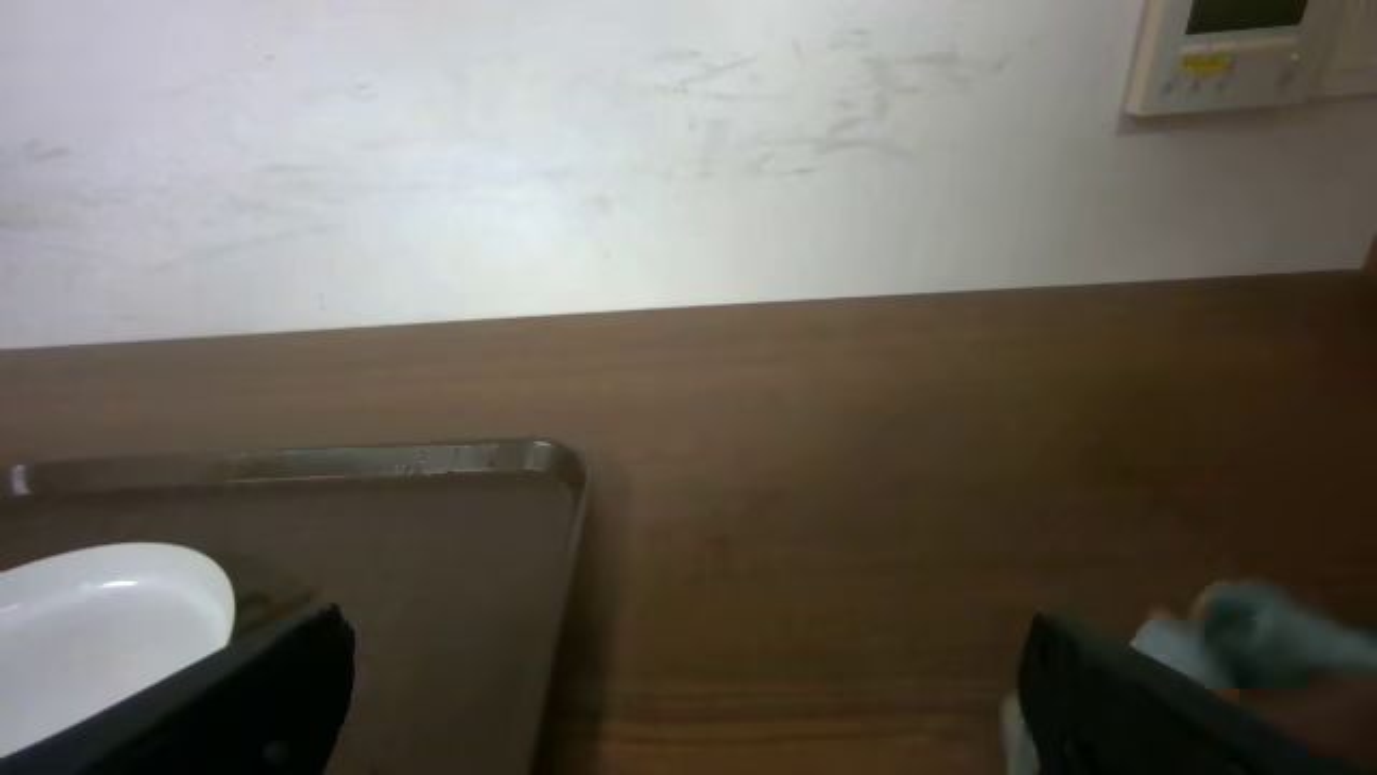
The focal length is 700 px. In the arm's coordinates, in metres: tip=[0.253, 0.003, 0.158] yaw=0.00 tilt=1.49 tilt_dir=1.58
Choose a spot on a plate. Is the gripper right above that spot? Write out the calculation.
Plate: at (117, 612)
Going straight down, the gripper lands: below the image
Gap right in the image: about -0.294 m
Gap up in the image: about 0.174 m
Image right, in the arm's axes = (cos(yaw), sin(yaw)) = (cos(0.00), sin(0.00)) = (1.000, 0.000)
Image up, in the arm's axes = (-sin(yaw), cos(yaw)) = (0.000, 1.000)
Move = gap right * image right + gap up * image up = -0.294 * (1.000, 0.000) + 0.174 * (0.000, 1.000) = (-0.294, 0.174) m
New position = tip + move = (0.253, 0.003) + (-0.294, 0.174) = (-0.041, 0.177) m
Length of the move = sqrt((-0.294)^2 + 0.174^2) = 0.342 m
Lined up (within 0.02 m)? 0.342 >= 0.02, so no
